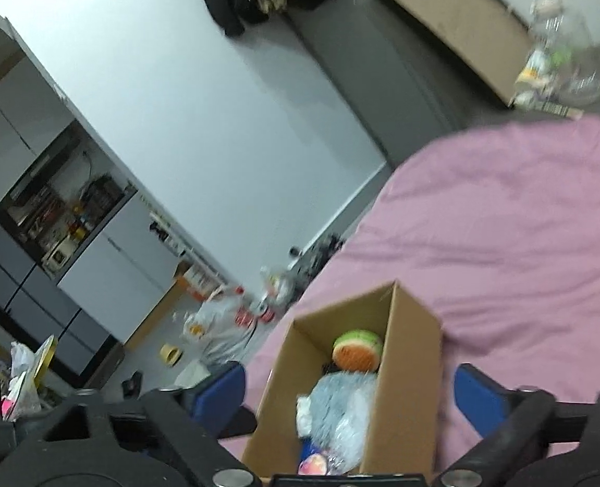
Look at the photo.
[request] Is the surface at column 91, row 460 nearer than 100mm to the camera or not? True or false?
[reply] True.
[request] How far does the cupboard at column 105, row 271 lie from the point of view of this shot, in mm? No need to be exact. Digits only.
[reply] 2422
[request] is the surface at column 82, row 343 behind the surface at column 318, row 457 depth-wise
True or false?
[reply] True.
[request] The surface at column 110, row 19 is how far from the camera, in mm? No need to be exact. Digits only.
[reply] 1219
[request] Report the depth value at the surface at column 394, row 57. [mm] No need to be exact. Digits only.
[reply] 1323
